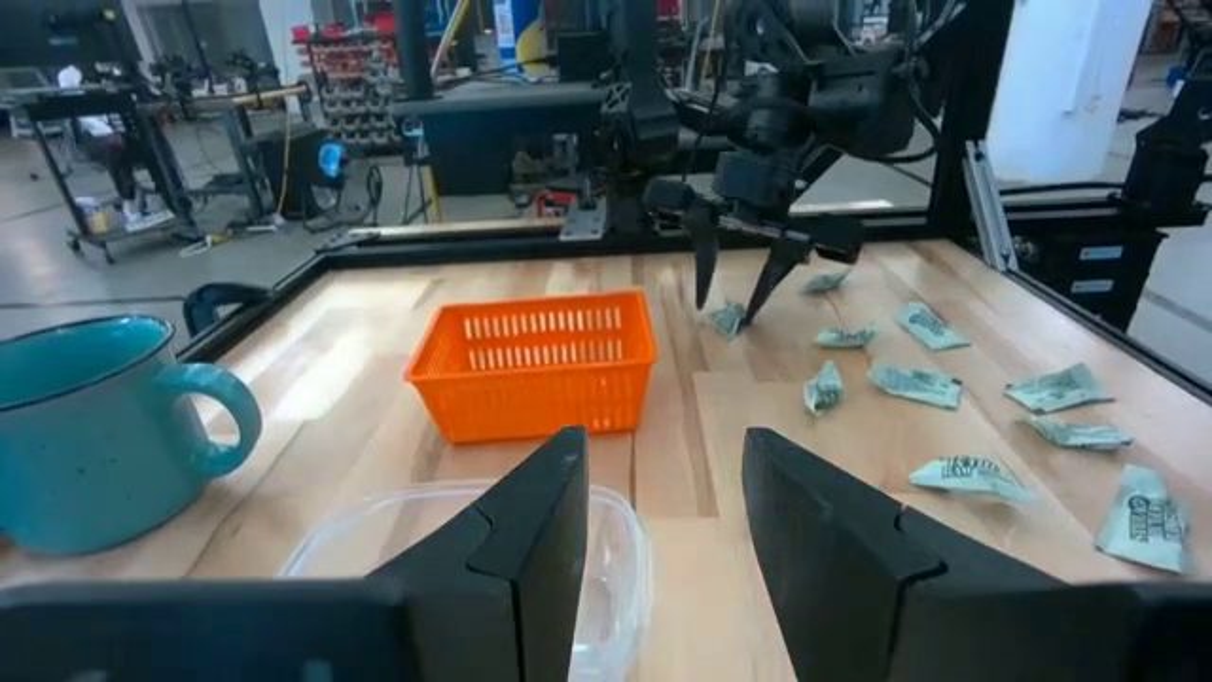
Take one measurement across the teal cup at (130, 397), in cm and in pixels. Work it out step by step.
Real span ~ 12.9 cm
Opposite edges: (130, 317), (130, 538)
Apparent span = 538 - 317 = 221 px
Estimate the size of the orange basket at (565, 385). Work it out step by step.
Real span ~ 14.5 cm
Opposite edges: (406, 377), (653, 358)
Apparent span = sqrt((653 - 406)**2 + (377 - 358)**2) = 248 px
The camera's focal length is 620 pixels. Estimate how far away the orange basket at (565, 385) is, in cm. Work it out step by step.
Depth = focal length * real span / apparent span = 620 * 14.5 / 248 = 36.2 cm
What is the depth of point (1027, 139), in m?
3.05
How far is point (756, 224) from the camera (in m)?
0.51
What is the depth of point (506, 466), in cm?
37.1
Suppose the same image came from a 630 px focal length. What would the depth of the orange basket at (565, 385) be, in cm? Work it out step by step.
Depth = focal length * real span / apparent span = 630 * 14.5 / 248 = 36.8 cm
